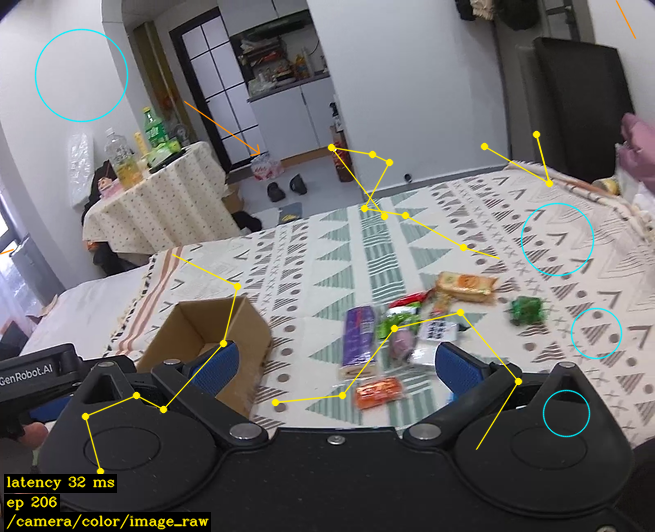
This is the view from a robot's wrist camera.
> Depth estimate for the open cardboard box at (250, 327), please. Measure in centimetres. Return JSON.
{"value_cm": 39.4}
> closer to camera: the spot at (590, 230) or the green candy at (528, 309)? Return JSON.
{"value": "green candy at (528, 309)"}
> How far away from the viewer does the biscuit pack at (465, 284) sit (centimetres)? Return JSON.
{"value_cm": 41.4}
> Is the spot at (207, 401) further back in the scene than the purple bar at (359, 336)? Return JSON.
{"value": false}
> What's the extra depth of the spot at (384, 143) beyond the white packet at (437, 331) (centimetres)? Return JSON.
{"value_cm": 120.1}
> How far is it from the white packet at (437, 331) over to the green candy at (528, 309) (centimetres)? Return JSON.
{"value_cm": 12.6}
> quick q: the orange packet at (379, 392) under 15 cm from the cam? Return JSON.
{"value": false}
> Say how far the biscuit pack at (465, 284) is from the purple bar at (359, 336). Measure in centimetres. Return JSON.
{"value_cm": 17.1}
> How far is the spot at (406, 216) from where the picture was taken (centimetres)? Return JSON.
{"value_cm": 64.7}
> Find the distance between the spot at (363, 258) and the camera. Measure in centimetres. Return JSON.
{"value_cm": 58.2}
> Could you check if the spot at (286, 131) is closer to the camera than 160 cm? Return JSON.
{"value": false}
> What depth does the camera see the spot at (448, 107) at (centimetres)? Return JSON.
{"value_cm": 140.3}
